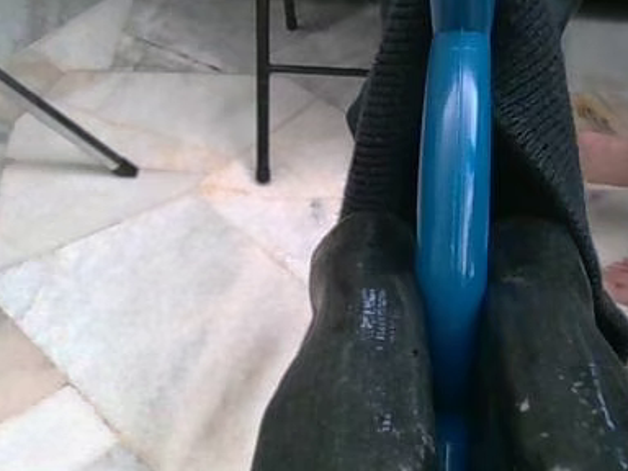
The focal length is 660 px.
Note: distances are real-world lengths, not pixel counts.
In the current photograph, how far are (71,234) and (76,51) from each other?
17.42 inches

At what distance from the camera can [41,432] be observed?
0.846 meters

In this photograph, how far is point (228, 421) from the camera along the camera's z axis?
2.809 feet

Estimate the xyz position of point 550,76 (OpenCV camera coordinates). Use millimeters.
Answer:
(35, -24, 94)

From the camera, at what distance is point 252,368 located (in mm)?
897

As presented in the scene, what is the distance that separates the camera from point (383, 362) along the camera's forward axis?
6.2 centimetres

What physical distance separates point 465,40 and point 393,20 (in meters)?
0.018

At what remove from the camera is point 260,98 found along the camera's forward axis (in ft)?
3.374

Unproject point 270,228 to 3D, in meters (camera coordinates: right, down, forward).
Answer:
(-0.064, -0.011, 1.028)

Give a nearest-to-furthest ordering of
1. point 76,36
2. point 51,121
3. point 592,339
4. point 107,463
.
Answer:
point 592,339
point 107,463
point 51,121
point 76,36

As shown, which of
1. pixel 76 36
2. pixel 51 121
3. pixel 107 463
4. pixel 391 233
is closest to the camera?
pixel 391 233

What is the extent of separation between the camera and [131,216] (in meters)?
1.043

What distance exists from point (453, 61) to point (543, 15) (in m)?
0.025

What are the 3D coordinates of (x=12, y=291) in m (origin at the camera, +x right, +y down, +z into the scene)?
(-0.421, 0.079, 0.966)

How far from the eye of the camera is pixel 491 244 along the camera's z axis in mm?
86

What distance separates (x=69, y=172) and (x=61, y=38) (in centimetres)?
36.0

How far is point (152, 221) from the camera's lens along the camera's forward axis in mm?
1038

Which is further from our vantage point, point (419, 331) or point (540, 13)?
point (540, 13)

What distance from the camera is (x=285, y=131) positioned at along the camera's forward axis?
1153mm

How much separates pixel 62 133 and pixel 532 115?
1.022m

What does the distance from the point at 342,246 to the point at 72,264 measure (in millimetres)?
975

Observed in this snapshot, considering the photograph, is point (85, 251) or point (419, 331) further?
point (85, 251)

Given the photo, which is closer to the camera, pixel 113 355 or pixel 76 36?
pixel 113 355
